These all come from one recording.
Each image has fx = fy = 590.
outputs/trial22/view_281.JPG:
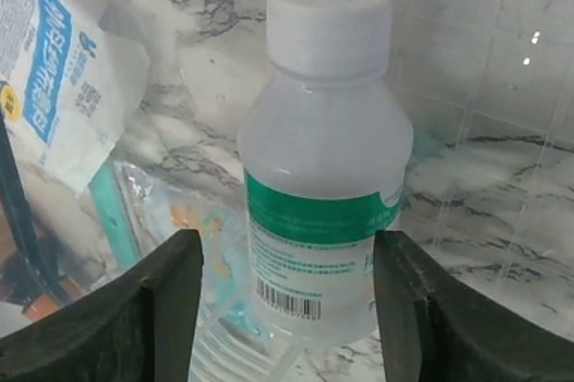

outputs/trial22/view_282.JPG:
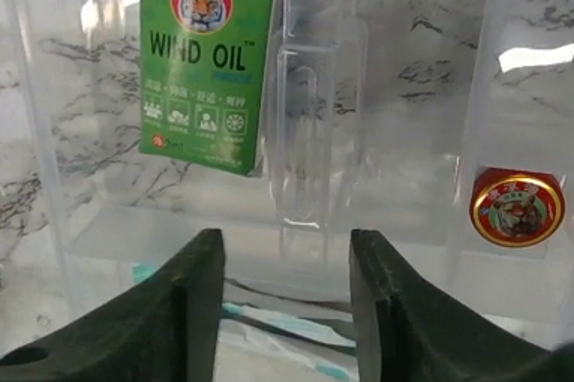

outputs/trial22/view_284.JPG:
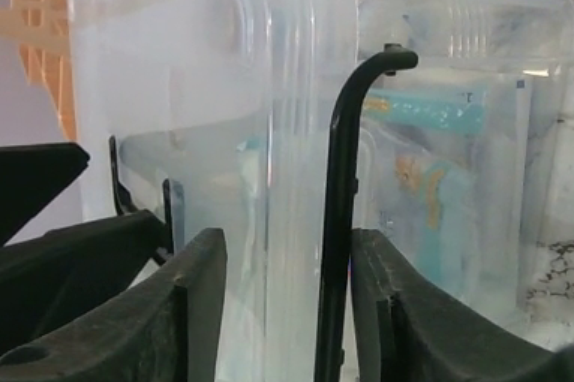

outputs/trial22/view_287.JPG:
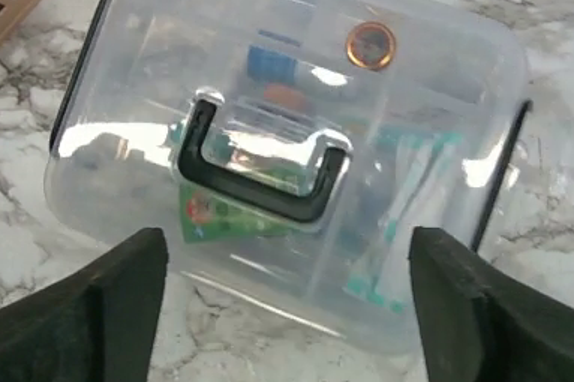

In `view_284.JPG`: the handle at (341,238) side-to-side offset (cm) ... right 1.4
